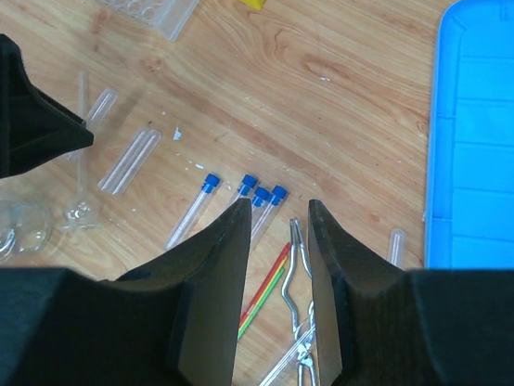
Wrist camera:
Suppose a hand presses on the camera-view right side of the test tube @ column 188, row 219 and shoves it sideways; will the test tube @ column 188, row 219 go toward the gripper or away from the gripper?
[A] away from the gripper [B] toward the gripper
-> [A] away from the gripper
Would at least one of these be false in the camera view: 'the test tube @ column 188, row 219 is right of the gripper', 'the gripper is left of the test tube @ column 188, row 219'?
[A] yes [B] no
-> [A] yes
